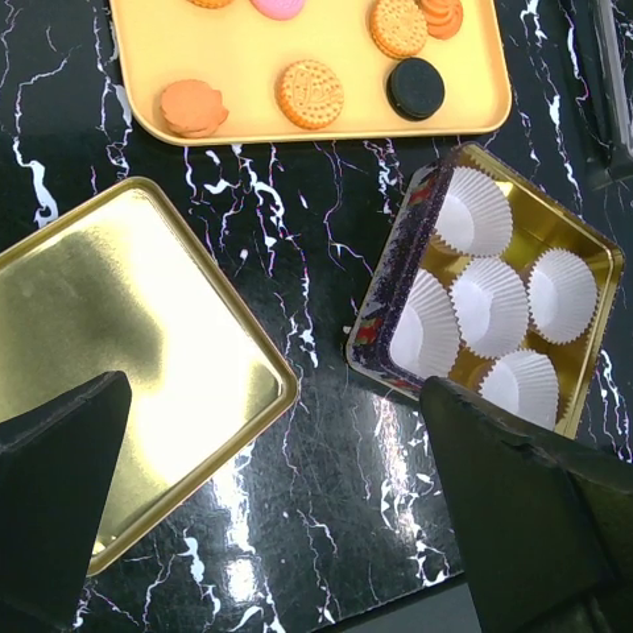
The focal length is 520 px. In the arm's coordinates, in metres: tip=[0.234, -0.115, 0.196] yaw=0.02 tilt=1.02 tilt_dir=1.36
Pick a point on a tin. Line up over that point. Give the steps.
Tin: at (387, 303)
Going straight down, the gripper lands at: (178, 381)
Error right in the picture ≈ 0.128 m
Error up in the picture ≈ 0.050 m
Picture right, in the arm's axes = (cos(yaw), sin(yaw)) = (cos(0.02), sin(0.02)) = (1.000, 0.020)
Picture up, in the arm's axes = (-sin(yaw), cos(yaw)) = (-0.020, 1.000)
Move = error right × picture right + error up × picture up = 0.128 × (1.000, 0.020) + 0.050 × (-0.020, 1.000) = (0.127, 0.053) m
New position = tip + move = (0.234, -0.115) + (0.127, 0.053) = (0.361, -0.062) m
Distance to move = √(0.127² + 0.053²) = 0.138 m
Lined up already (within 0.02 m)? 0.138 ≥ 0.02, so no
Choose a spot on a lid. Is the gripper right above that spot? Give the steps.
Lid: at (83, 343)
Going straight down, the gripper lands at: (178, 381)
Error right in the picture ≈ -0.057 m
Error up in the picture ≈ 0.022 m
Picture right, in the arm's axes = (cos(yaw), sin(yaw)) = (cos(0.02), sin(0.02)) = (1.000, 0.020)
Picture up, in the arm's axes = (-sin(yaw), cos(yaw)) = (-0.020, 1.000)
Move = error right × picture right + error up × picture up = -0.057 × (1.000, 0.020) + 0.022 × (-0.020, 1.000) = (-0.057, 0.021) m
New position = tip + move = (0.234, -0.115) + (-0.057, 0.021) = (0.177, -0.094) m
Distance to move = √((-0.057)² + 0.021²) = 0.061 m
Lined up (within 0.02 m)? 0.061 ≥ 0.02, so no
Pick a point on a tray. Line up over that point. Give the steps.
Tray: at (241, 53)
Going straight down, the gripper lands at: (178, 381)
Error right in the picture ≈ 0.035 m
Error up in the picture ≈ 0.224 m
Picture right, in the arm's axes = (cos(yaw), sin(yaw)) = (cos(0.02), sin(0.02)) = (1.000, 0.020)
Picture up, in the arm's axes = (-sin(yaw), cos(yaw)) = (-0.020, 1.000)
Move = error right × picture right + error up × picture up = 0.035 × (1.000, 0.020) + 0.224 × (-0.020, 1.000) = (0.031, 0.225) m
New position = tip + move = (0.234, -0.115) + (0.031, 0.225) = (0.265, 0.110) m
Distance to move = √(0.031² + 0.225²) = 0.227 m
Lined up already (within 0.02 m)? 0.227 ≥ 0.02, so no
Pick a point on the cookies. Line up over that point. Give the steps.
Cookies: at (310, 92)
Going straight down, the gripper lands at: (178, 381)
Error right in the picture ≈ 0.083 m
Error up in the picture ≈ 0.199 m
Picture right, in the arm's axes = (cos(yaw), sin(yaw)) = (cos(0.02), sin(0.02)) = (1.000, 0.020)
Picture up, in the arm's axes = (-sin(yaw), cos(yaw)) = (-0.020, 1.000)
Move = error right × picture right + error up × picture up = 0.083 × (1.000, 0.020) + 0.199 × (-0.020, 1.000) = (0.079, 0.201) m
New position = tip + move = (0.234, -0.115) + (0.079, 0.201) = (0.313, 0.086) m
Distance to move = √(0.079² + 0.201²) = 0.216 m
Lined up already (within 0.02 m)? 0.216 ≥ 0.02, so no
